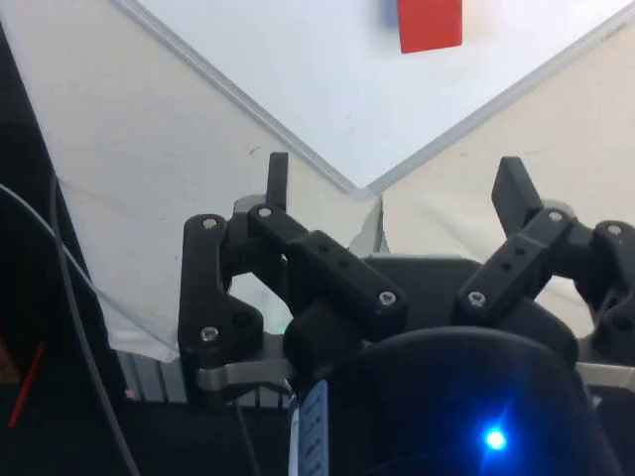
nearest to cam (point (x=564, y=126)|the cube at (x=430, y=25)): cube at (x=430, y=25)
Euclidean point (x=564, y=126)–the cube at (x=430, y=25) (cm): 22.2
point (x=355, y=310) distance from point (x=44, y=324) (cm): 140.1
less depth (point (x=129, y=292) vs point (x=44, y=324)): point (x=129, y=292)
depth at point (x=508, y=380) (cm): 10.8
point (x=347, y=235) distance from viewpoint (cm): 74.5
